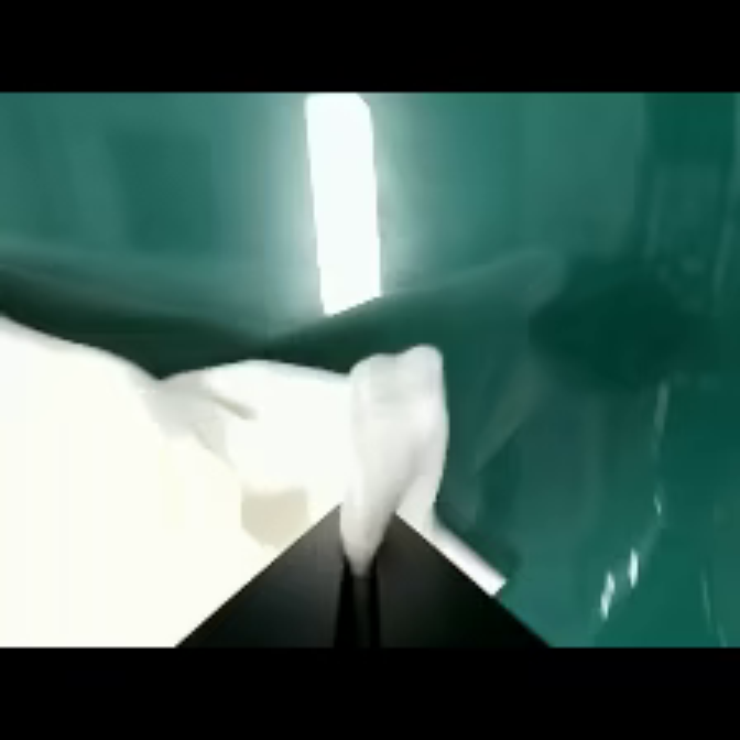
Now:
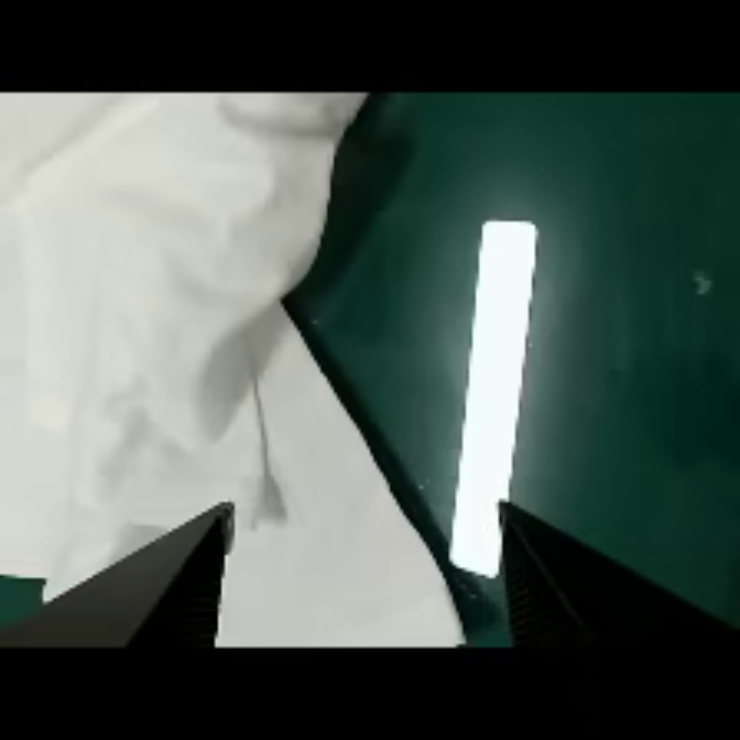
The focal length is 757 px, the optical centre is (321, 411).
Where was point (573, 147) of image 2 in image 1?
out of view
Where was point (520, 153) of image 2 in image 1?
out of view
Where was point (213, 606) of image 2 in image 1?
on the gripper
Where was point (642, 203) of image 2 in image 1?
out of view
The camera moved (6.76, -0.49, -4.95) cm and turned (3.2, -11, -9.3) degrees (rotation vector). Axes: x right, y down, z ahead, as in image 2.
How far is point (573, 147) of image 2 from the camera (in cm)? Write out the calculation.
Match in image 1: out of view, so can't triangulate
Estimated depth ≈ 23.8 cm
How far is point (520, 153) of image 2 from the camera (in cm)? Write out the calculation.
Match in image 1: out of view, so can't triangulate
Estimated depth ≈ 24.8 cm
